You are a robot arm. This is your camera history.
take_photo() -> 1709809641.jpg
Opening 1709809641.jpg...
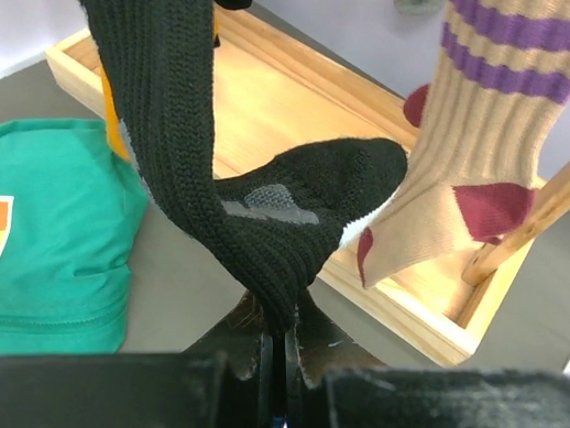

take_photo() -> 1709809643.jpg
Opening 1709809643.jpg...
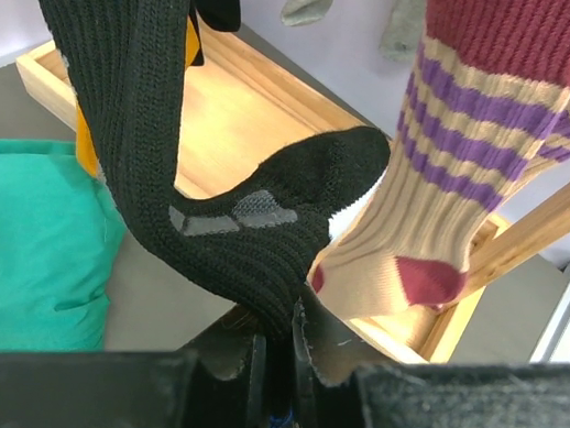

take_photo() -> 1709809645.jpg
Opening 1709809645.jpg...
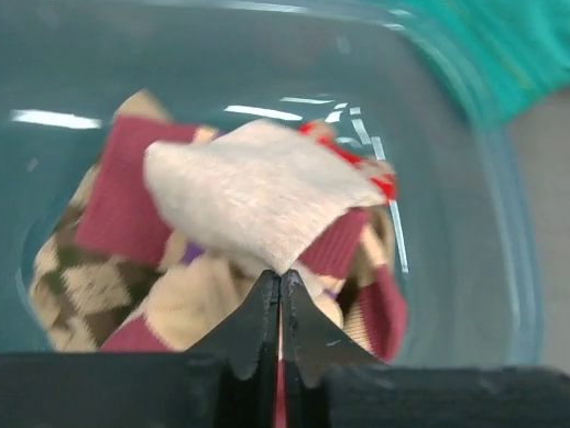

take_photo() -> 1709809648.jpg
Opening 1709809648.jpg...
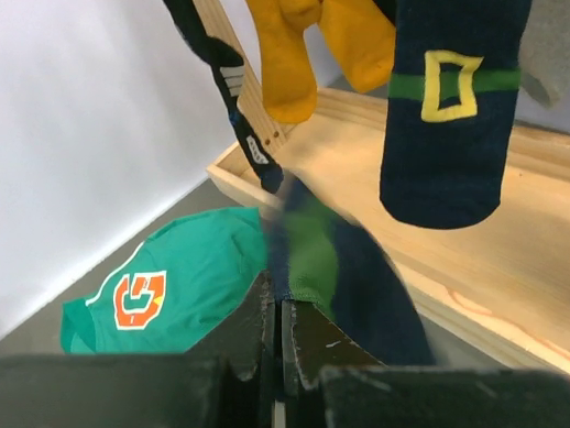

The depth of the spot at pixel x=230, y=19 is 66.6 cm.
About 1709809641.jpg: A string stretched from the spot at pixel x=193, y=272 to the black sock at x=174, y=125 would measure 37.0 cm.
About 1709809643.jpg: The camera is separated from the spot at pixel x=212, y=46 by 60.8 cm.
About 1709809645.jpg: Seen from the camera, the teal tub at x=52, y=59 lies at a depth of 22.2 cm.
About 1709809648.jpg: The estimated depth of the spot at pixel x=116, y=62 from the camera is 65.4 cm.
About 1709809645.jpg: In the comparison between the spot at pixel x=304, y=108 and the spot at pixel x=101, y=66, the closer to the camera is the spot at pixel x=101, y=66.
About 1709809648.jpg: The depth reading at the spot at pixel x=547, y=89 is 42.4 cm.
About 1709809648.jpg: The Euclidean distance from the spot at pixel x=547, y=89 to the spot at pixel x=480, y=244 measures 16.6 cm.
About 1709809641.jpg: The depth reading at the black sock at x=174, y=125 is 7.0 cm.
